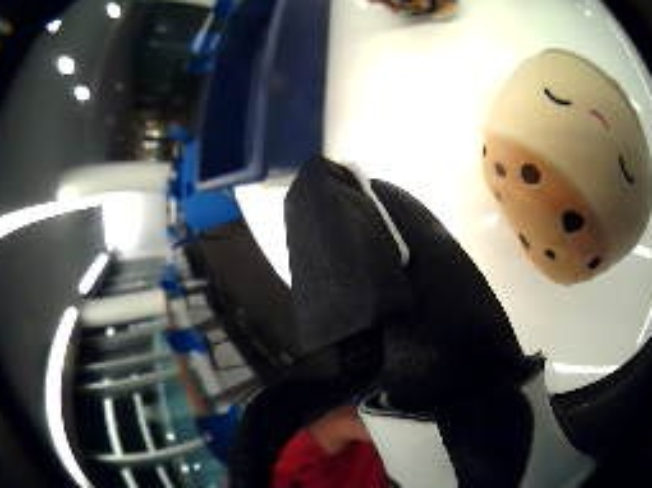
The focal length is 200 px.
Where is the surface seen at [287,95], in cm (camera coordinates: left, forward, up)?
(3.4, 15.1, 13.9)

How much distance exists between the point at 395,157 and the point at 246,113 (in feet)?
0.993

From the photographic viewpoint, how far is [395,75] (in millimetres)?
141

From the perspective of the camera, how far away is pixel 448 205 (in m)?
0.147

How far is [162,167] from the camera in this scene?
2713mm

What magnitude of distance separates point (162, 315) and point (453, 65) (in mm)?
3952

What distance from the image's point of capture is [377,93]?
0.158 metres

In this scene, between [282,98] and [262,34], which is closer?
[282,98]

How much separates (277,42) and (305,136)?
0.100m

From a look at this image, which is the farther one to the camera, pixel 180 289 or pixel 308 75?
pixel 180 289

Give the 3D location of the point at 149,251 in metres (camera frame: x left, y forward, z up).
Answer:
(4.635, 4.062, -0.407)

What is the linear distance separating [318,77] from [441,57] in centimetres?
13.3

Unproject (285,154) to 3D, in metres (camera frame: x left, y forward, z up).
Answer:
(0.037, 0.166, 0.082)

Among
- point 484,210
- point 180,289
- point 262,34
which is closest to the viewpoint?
point 484,210

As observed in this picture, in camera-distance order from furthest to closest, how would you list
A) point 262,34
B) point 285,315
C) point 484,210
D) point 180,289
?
1. point 180,289
2. point 285,315
3. point 262,34
4. point 484,210

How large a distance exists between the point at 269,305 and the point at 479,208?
208.1 centimetres

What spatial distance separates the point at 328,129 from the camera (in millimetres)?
201

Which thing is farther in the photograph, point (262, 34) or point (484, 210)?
point (262, 34)

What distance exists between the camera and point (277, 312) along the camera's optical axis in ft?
6.265

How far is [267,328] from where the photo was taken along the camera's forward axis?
6.841 feet

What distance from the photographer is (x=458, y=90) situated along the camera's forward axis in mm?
113

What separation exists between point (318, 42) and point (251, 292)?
2.359 metres

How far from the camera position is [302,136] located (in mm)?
178
